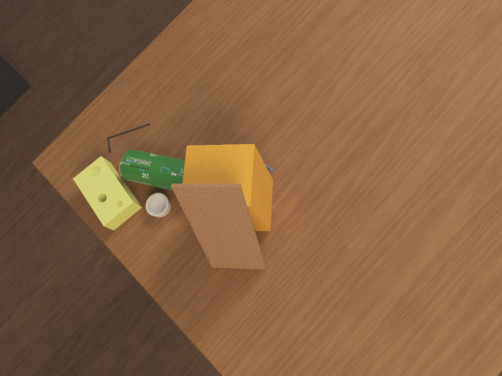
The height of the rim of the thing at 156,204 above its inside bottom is 0.013 m.
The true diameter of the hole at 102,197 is 0.016 m.
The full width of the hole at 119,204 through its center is 0.012 m.
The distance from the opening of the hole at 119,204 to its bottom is 0.004 m.
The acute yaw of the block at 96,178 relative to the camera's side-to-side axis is 52 deg.
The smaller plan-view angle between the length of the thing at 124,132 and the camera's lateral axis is 14 deg.
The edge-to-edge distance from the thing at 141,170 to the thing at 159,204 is 0.008 m.
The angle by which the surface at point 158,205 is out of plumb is 90 deg.
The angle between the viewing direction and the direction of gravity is 21 deg.
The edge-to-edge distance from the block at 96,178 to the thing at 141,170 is 0.007 m.
